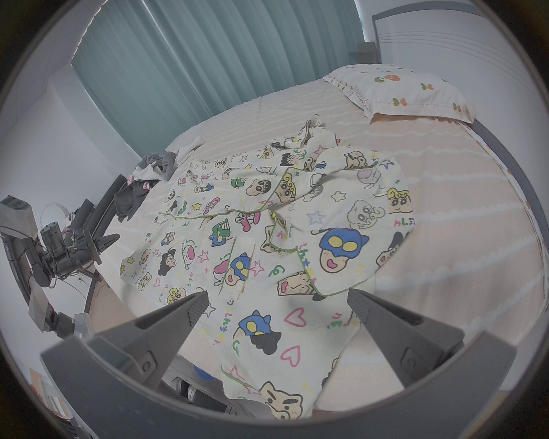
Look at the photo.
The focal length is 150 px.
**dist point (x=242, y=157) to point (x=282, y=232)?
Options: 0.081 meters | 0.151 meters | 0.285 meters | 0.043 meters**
0.285 meters

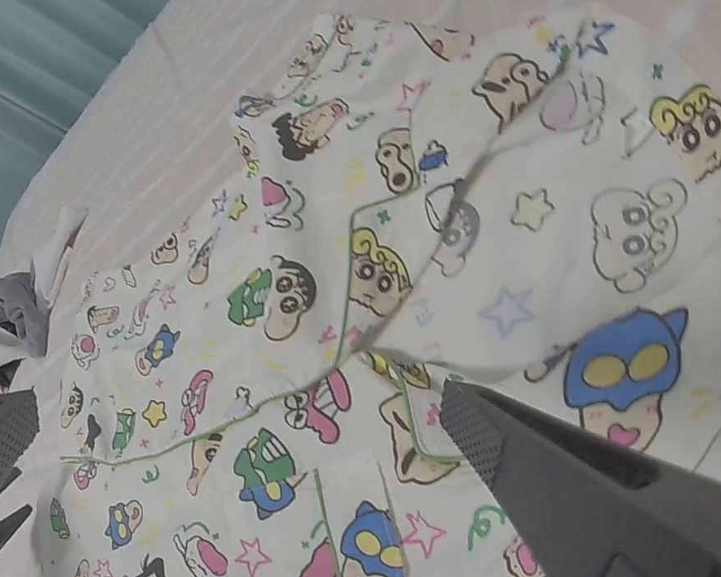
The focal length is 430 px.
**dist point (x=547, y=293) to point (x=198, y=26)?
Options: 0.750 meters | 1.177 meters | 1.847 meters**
0.750 meters

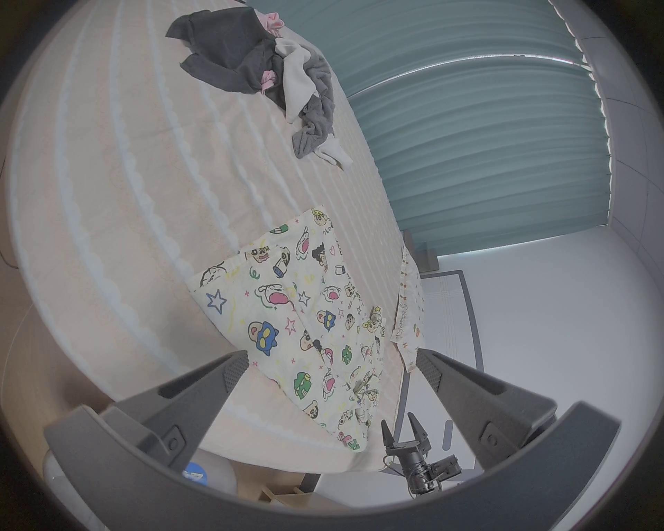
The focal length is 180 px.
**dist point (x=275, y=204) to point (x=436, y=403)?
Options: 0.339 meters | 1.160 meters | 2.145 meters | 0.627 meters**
1.160 meters

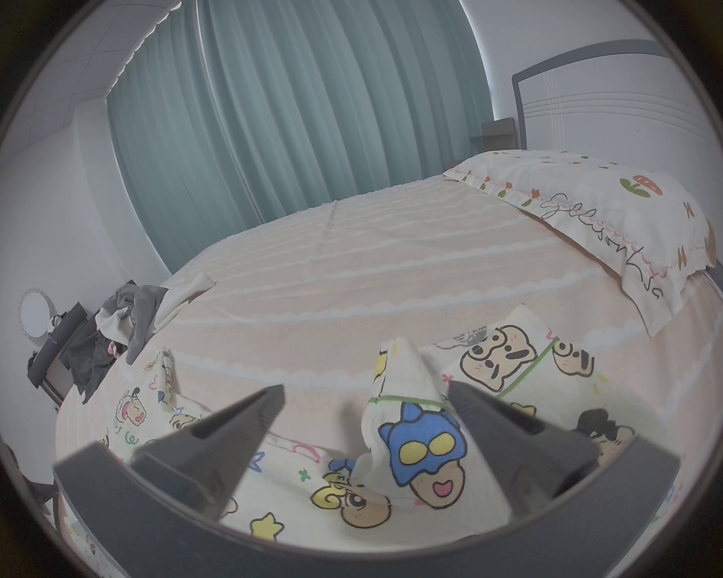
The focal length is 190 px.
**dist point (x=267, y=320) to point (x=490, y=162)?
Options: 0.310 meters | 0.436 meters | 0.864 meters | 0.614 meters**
0.614 meters

